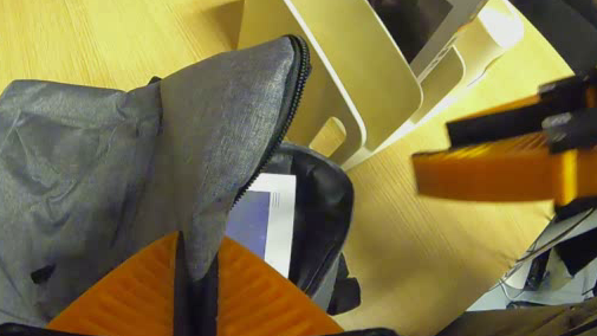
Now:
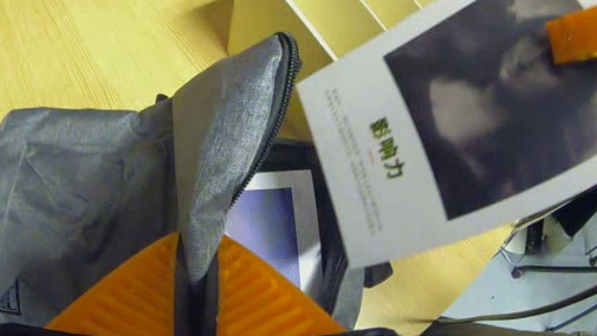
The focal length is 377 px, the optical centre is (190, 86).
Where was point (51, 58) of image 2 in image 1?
[58, 46]
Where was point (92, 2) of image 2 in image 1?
out of view
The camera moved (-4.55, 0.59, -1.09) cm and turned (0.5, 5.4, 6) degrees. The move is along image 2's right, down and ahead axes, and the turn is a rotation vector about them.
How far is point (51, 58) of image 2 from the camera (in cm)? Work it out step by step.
Same point in image 1: (58, 46)
Lens distortion: too large to triangulate
Depth ~ 49.8 cm
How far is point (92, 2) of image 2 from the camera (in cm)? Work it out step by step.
Same point in image 1: out of view, so can't triangulate
Depth ~ 56.5 cm
